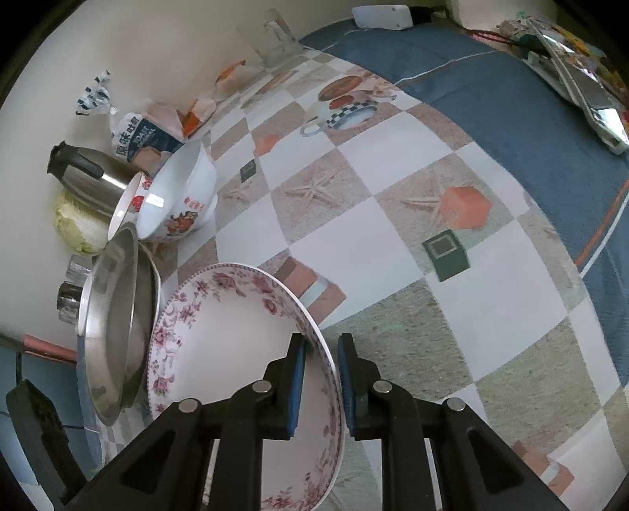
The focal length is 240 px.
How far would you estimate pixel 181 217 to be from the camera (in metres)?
0.176

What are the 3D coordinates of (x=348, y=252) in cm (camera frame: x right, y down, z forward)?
(1.8, -1.5, 14.4)

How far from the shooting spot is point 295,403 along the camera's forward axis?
0.247 ft

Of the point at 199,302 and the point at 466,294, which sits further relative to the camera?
the point at 199,302

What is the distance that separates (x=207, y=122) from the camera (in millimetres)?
348

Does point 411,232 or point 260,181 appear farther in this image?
point 260,181

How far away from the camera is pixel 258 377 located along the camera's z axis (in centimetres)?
14.1

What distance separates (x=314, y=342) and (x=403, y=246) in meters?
0.072

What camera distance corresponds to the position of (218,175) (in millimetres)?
247

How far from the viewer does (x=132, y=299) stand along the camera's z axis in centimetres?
14.6

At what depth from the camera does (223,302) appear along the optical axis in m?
0.165

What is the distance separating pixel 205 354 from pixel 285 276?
0.091m

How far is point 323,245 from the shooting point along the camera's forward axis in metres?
0.153

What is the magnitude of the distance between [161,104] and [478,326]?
57.2 centimetres

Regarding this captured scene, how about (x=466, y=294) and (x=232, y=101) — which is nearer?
(x=466, y=294)

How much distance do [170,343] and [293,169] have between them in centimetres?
18.3

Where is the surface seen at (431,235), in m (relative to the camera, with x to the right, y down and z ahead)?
(0.063, -0.023, 0.124)
